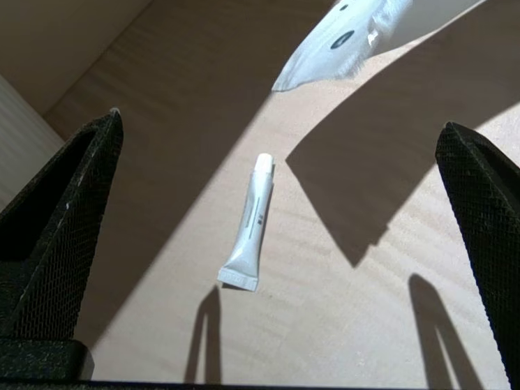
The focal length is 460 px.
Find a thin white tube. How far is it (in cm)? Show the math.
Pixel: (248, 225)
Endpoints: (235, 288), (267, 153)
Apparent span = √((267 - 235)² + (288 - 153)²) = 139 px
Real span ≈ 7.9 cm
Distance from the camera = focal length · real span / apparent span = 460 · 7.9 / 139 = 26.1 cm
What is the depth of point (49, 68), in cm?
32.4
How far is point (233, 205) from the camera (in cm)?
25.5
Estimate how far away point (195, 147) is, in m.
0.284
